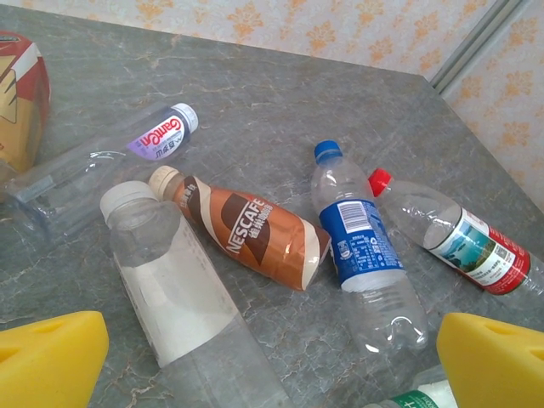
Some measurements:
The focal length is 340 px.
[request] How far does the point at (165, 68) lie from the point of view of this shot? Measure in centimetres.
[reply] 43.5 cm
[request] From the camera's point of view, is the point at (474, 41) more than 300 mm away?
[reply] yes
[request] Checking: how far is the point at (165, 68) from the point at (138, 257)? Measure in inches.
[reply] 12.0 in
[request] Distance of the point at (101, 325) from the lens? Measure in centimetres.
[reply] 9.2 cm
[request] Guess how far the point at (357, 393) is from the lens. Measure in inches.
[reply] 10.6 in
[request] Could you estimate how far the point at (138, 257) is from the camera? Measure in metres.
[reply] 0.221 m
